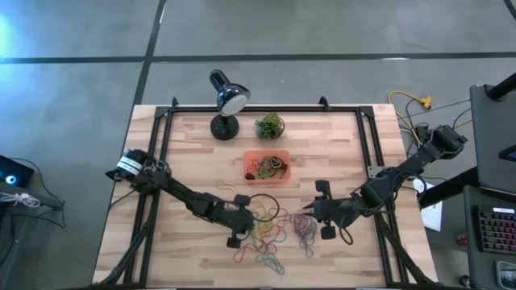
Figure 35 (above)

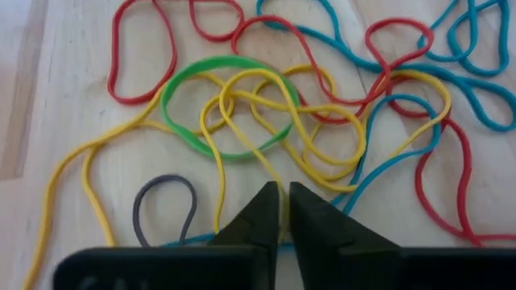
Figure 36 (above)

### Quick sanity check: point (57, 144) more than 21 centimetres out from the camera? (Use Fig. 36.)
nope

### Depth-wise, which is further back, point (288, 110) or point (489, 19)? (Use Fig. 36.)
point (489, 19)

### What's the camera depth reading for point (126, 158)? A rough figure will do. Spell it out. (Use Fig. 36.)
twelve centimetres

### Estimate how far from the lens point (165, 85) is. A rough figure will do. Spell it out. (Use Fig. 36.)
thirteen centimetres

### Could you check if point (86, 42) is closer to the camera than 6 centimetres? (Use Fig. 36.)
nope

